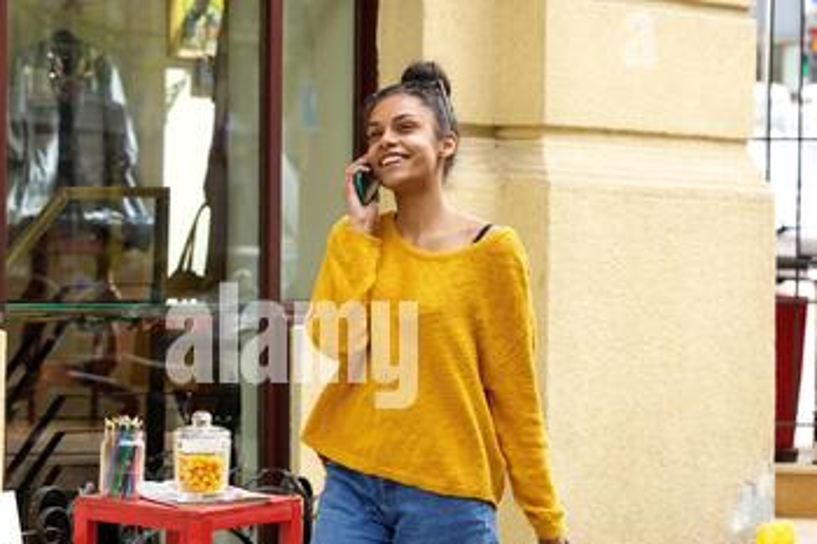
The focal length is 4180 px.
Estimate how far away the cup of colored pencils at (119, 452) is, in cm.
1135.0
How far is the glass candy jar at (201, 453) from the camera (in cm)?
1133.6
